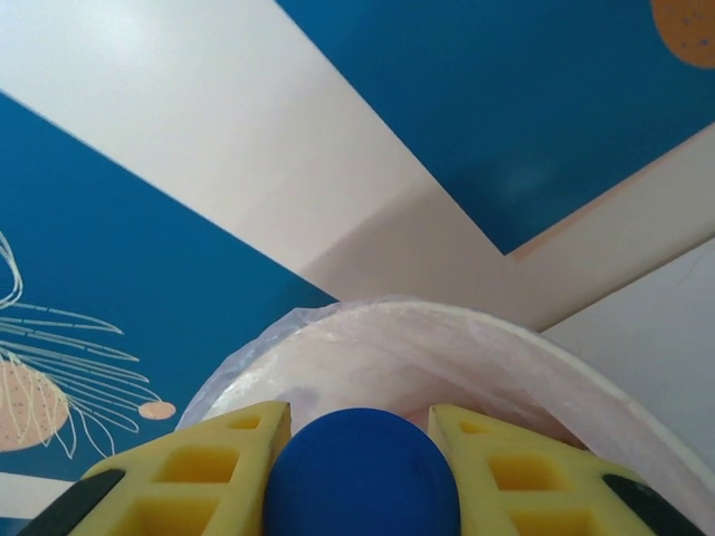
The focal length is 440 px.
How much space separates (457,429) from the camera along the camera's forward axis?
0.079 meters

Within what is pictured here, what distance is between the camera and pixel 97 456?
47.8cm

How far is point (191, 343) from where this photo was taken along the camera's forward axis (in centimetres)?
36.9

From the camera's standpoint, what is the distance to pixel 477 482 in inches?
2.41

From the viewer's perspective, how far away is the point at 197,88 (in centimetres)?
22.3

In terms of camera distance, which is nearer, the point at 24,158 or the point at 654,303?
the point at 24,158

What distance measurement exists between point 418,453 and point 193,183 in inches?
9.16

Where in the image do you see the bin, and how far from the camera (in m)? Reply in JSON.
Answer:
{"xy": [480, 341], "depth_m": 0.166}

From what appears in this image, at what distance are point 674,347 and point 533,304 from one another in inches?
4.53

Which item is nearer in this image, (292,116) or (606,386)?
(606,386)

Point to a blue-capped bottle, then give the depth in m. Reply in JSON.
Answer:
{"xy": [360, 480], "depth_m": 0.069}

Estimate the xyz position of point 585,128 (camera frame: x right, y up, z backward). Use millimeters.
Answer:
(151, 91, -285)

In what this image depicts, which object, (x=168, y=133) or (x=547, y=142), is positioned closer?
(x=168, y=133)

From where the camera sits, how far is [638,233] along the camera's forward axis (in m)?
0.372

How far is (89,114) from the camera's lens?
8.78 inches

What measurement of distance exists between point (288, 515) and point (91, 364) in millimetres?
369

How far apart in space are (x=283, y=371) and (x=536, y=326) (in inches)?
12.23

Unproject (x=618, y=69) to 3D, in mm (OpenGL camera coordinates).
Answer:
(157, 118, -259)

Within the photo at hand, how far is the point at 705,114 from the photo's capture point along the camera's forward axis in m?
0.294
